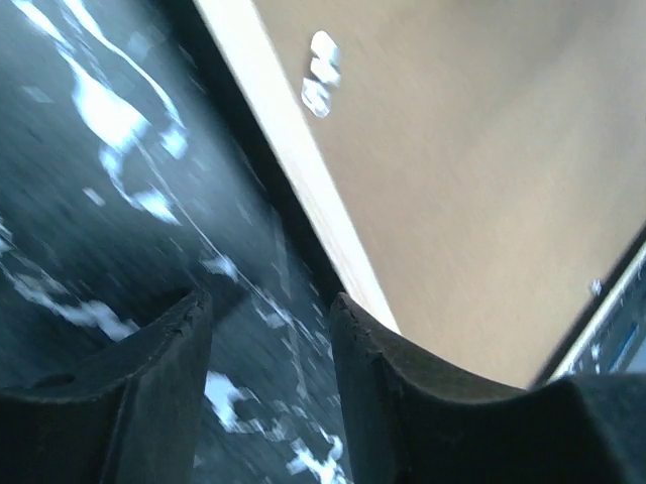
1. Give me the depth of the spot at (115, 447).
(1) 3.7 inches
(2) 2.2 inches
2
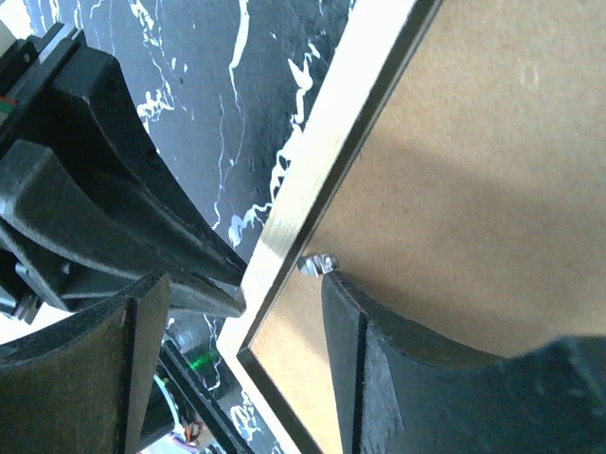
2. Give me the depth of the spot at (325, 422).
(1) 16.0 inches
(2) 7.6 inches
2
